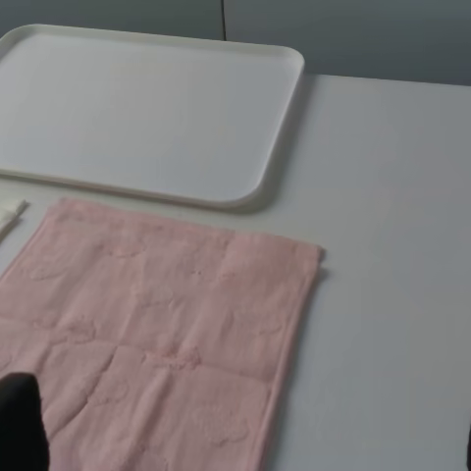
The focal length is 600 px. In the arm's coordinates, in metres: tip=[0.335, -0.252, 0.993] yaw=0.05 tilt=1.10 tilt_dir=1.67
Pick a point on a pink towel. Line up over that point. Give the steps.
Pink towel: pixel (142, 343)
Where the gripper would land: below the image
Error right in the image: about -0.083 m
Error up in the image: about 0.162 m
Image right, in the arm's axes = (cos(yaw), sin(yaw)) = (cos(0.05), sin(0.05)) = (0.999, 0.050)
Image up, in the arm's axes = (-sin(yaw), cos(yaw)) = (-0.050, 0.999)
Move = error right * image right + error up * image up = -0.083 * (0.999, 0.050) + 0.162 * (-0.050, 0.999) = (-0.091, 0.158) m
Target = tip + move = (0.335, -0.252) + (-0.091, 0.158) = (0.244, -0.094) m
Distance to move = sqrt((-0.091)^2 + 0.158^2) = 0.182 m
Lined up already (within 0.02 m)? 0.182 >= 0.02, so no
